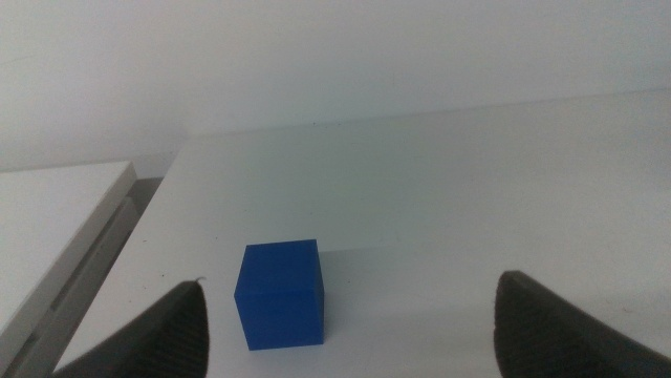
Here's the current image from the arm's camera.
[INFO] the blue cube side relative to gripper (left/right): left
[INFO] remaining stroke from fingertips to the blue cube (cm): 15.0
